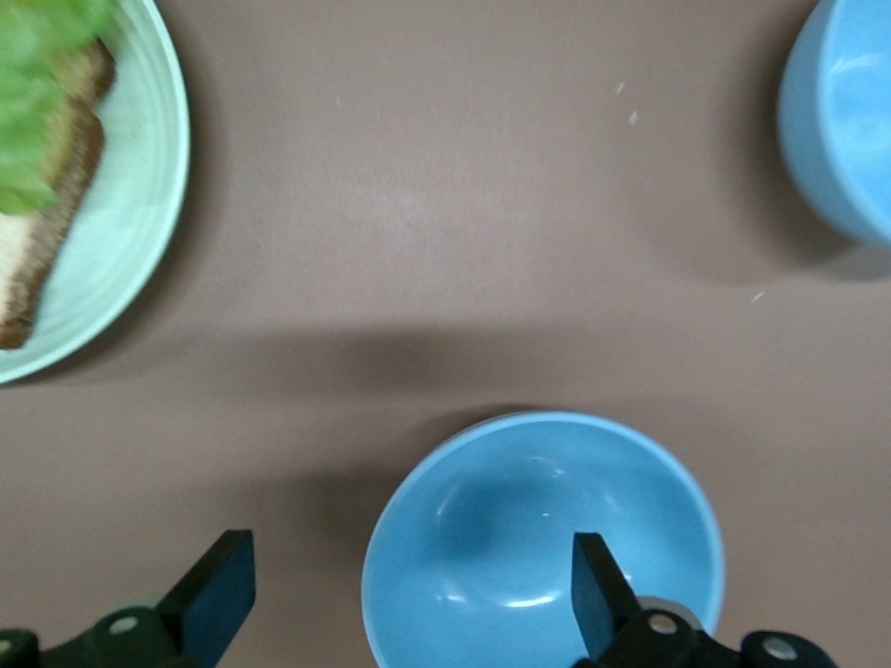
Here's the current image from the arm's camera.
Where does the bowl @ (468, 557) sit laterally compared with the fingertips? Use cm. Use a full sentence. The lateral shift required before the jaws line up with the bowl @ (468, 557) is 1.8 cm right.
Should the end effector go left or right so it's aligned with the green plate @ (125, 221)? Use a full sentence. In the photo, the green plate @ (125, 221) is found to the left of the gripper.
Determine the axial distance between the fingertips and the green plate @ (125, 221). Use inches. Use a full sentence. In the gripper's forward direction, the gap from the tips to the green plate @ (125, 221) measures 2.5 in.
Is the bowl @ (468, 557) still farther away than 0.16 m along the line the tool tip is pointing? no
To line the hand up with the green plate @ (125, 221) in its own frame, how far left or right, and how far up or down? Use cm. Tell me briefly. The gripper should go 12.2 cm left and 10.5 cm up.
